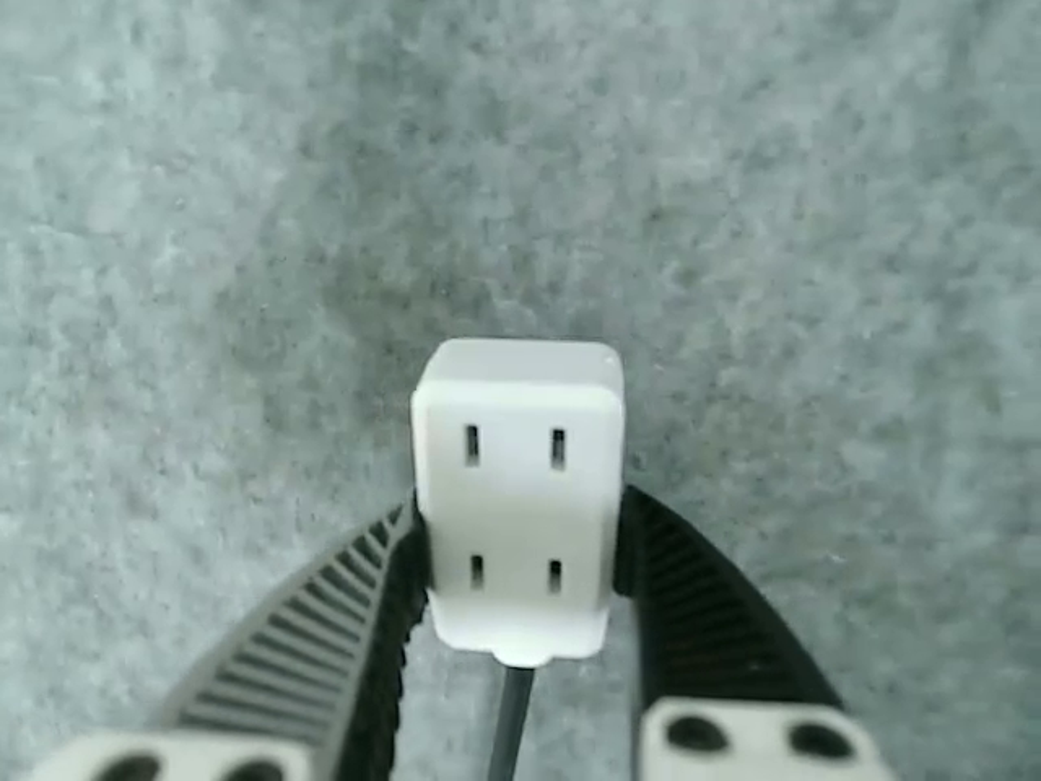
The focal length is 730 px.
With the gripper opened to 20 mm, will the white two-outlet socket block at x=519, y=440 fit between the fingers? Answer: No
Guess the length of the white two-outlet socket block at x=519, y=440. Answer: 5.5 cm
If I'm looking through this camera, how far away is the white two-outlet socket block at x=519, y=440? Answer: 10.8 cm
